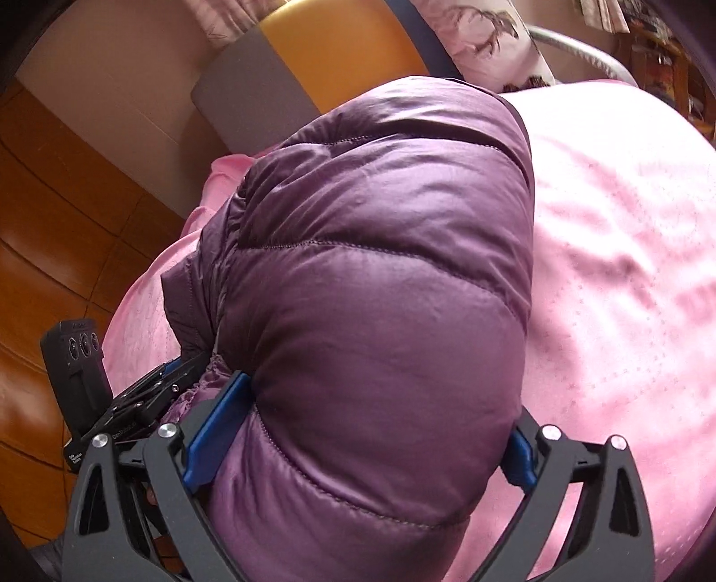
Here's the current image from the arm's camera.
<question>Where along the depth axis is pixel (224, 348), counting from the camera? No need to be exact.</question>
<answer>11cm.</answer>
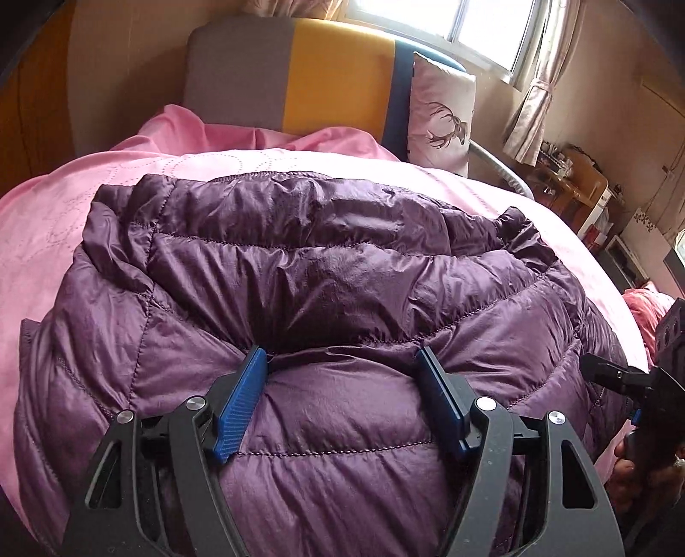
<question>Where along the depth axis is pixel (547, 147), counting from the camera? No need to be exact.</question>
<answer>133cm.</answer>
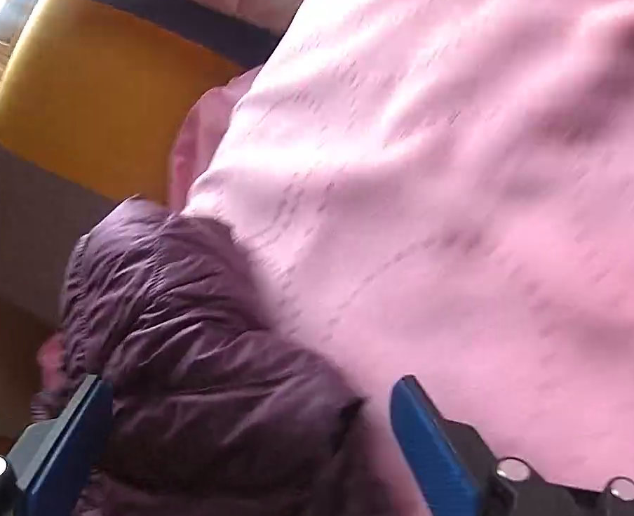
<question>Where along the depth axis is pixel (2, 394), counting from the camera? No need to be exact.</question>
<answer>126cm.</answer>
